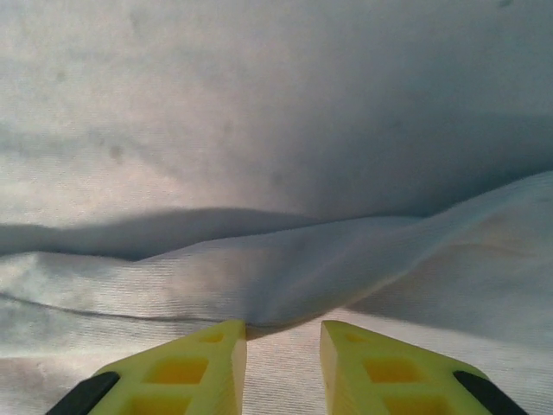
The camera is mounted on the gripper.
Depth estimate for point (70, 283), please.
11.5cm
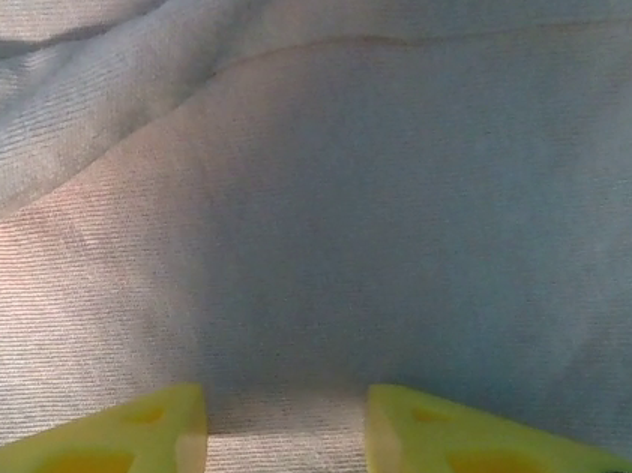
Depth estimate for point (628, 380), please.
9.5cm
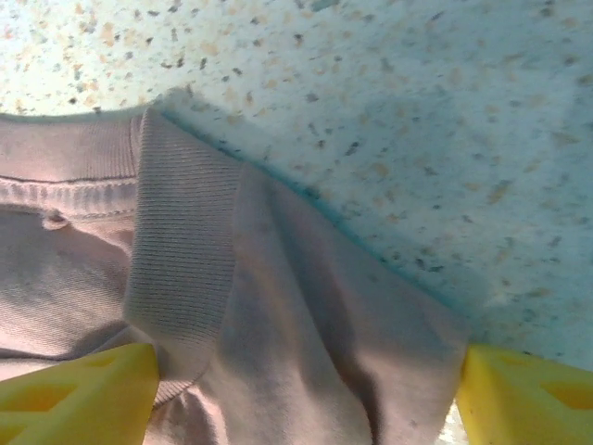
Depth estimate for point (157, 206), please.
9.1cm
